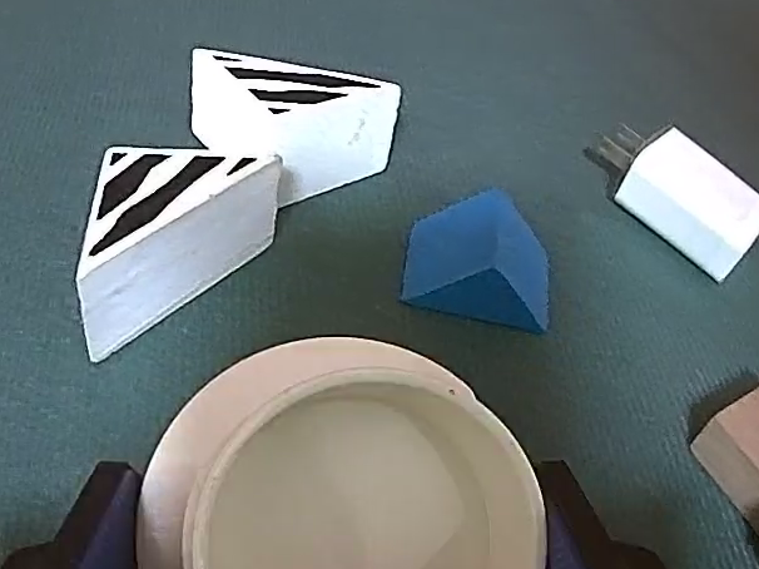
The blue block near column 475, row 260 is roughly 38 mm across.
The distance from the camera to the blue block near column 475, row 260 is 184 mm.
The z-distance from the camera to the white charger is 209 mm.
